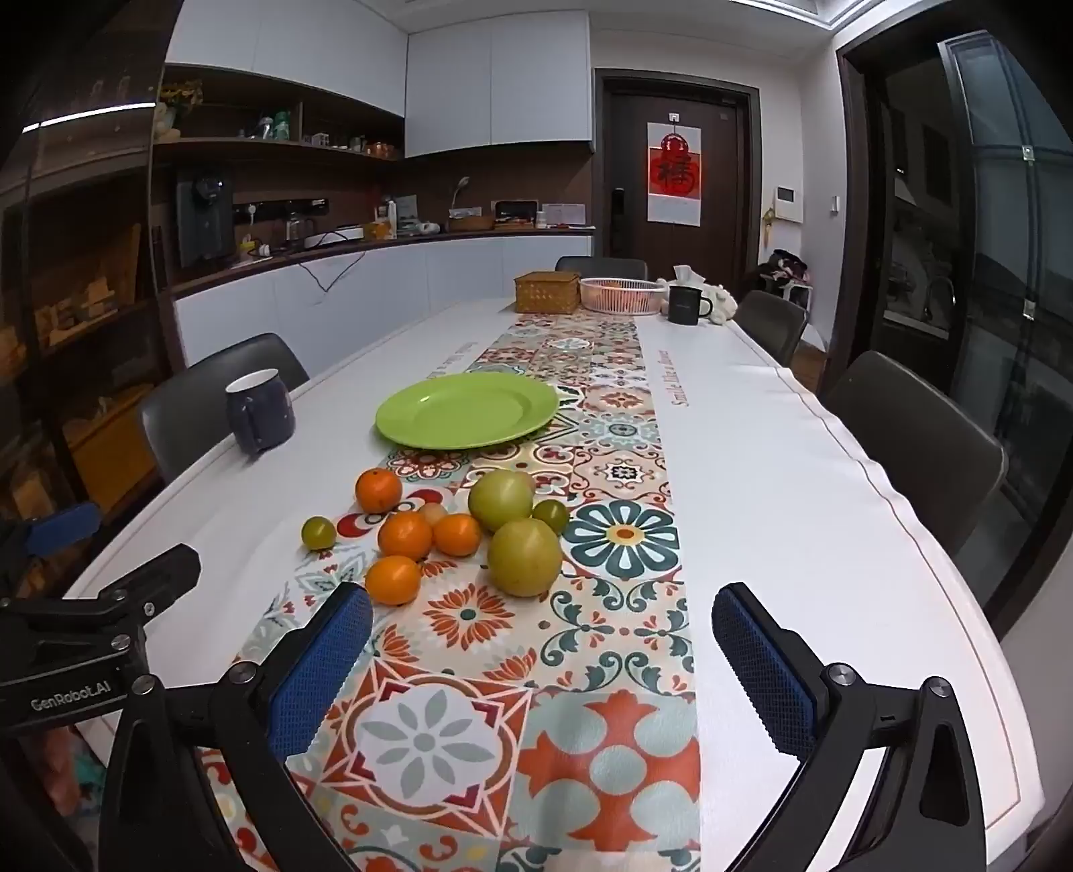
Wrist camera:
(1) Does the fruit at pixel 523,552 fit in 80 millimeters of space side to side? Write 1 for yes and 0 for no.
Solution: 1
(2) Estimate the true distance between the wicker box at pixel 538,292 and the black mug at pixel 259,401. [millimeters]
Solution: 798
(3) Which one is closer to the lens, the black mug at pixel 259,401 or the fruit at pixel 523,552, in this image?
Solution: fruit
